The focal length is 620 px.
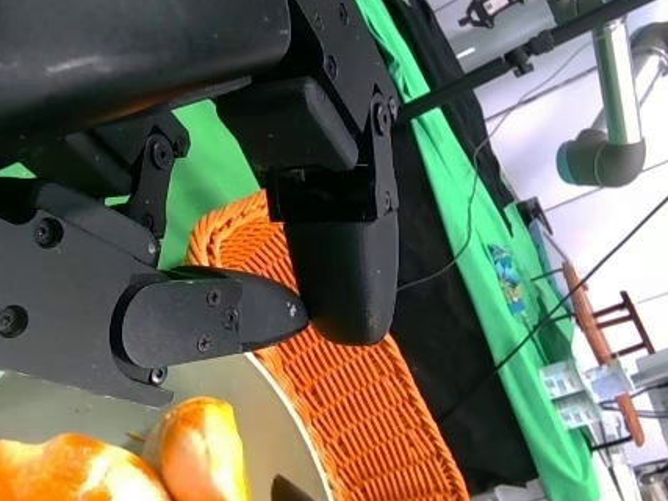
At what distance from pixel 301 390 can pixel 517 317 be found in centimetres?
62.9

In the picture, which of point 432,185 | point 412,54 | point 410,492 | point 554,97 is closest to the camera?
point 410,492

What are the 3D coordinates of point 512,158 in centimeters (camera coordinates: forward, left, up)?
(200.1, -57.6, 29.7)

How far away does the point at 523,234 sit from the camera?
157.3 cm

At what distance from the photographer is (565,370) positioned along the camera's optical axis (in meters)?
1.02

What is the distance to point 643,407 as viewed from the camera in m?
1.50

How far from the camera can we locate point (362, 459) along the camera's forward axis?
0.48m

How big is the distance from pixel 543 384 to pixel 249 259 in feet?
2.32

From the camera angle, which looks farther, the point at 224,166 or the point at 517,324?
the point at 517,324

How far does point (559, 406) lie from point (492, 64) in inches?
21.93

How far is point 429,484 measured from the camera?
1.581 ft

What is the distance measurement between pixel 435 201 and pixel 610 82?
0.71m

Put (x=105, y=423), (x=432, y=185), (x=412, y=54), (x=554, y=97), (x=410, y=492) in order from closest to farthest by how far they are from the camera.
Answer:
(x=105, y=423) → (x=410, y=492) → (x=432, y=185) → (x=412, y=54) → (x=554, y=97)

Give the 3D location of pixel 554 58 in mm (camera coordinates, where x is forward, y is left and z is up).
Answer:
(1877, -673, 586)

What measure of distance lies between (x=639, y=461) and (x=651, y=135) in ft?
3.49

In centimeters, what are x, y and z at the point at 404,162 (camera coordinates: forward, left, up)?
(92.2, -10.5, 13.3)

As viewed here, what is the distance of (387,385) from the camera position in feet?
1.59

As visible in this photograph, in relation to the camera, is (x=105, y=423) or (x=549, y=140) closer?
(x=105, y=423)

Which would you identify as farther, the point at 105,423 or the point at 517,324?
the point at 517,324

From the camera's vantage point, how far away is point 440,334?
981mm

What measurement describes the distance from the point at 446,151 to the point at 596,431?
0.56 metres

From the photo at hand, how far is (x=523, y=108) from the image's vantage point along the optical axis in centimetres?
194.1

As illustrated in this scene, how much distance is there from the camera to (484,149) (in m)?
1.35
